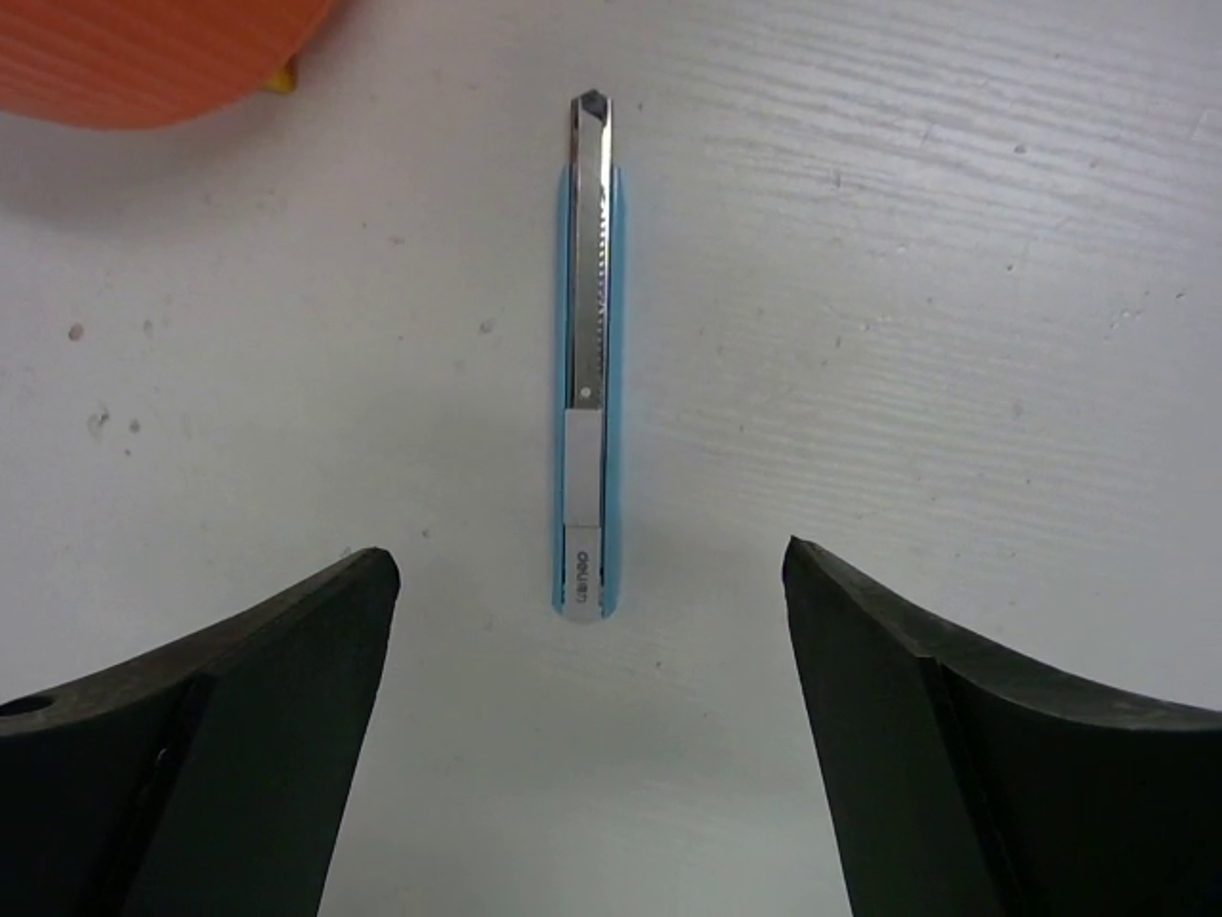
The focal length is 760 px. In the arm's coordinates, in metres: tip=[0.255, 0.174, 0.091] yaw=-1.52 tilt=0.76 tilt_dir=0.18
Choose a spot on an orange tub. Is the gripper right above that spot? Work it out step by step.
Orange tub: at (83, 62)
Where the gripper would land: (626, 503)
Offset right in the picture ~ -0.098 m
Offset up in the picture ~ 0.099 m
Picture right, in the arm's axes = (cos(yaw), sin(yaw)) = (cos(-1.52), sin(-1.52)) = (0.051, -0.999)
Picture up, in the arm's axes = (-sin(yaw), cos(yaw)) = (0.999, 0.051)
Move = offset right * picture right + offset up * picture up = -0.098 * (0.051, -0.999) + 0.099 * (0.999, 0.051) = (0.094, 0.103) m
Goal = tip + move = (0.255, 0.174) + (0.094, 0.103) = (0.349, 0.277) m
Distance to move = sqrt(0.094**2 + 0.103**2) = 0.139 m
Lined up (within 0.02 m)? 0.139 >= 0.02, so no
